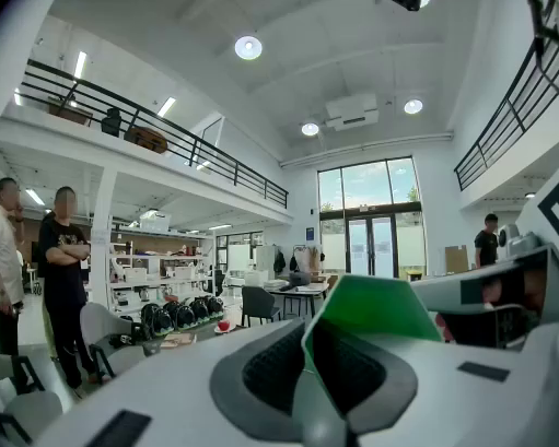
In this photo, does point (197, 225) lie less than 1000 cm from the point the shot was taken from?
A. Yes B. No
A
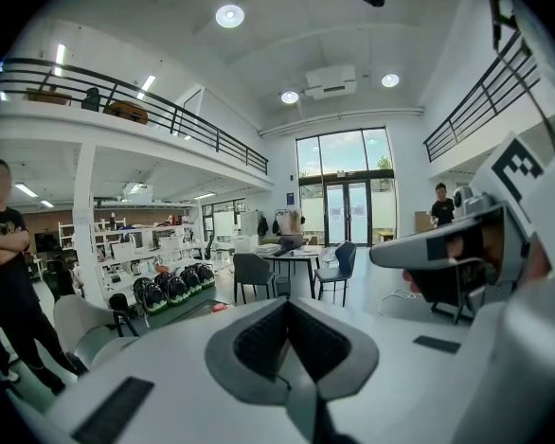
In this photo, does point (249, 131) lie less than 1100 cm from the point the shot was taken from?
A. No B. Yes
B
